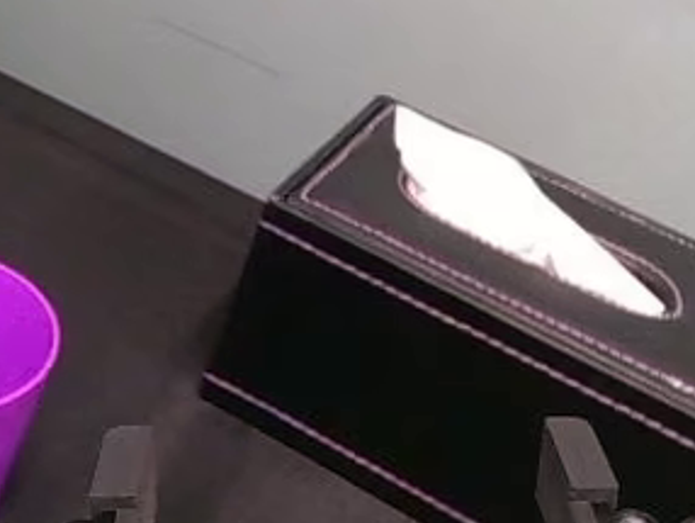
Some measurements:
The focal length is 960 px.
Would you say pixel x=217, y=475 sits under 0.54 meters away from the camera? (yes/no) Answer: yes
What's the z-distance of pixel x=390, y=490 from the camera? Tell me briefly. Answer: In camera coordinates, pixel x=390, y=490 has a depth of 0.366 meters.
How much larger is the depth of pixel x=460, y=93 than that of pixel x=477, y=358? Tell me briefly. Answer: Relative to the camera, pixel x=460, y=93 is deeper than pixel x=477, y=358 by 0.384 meters.
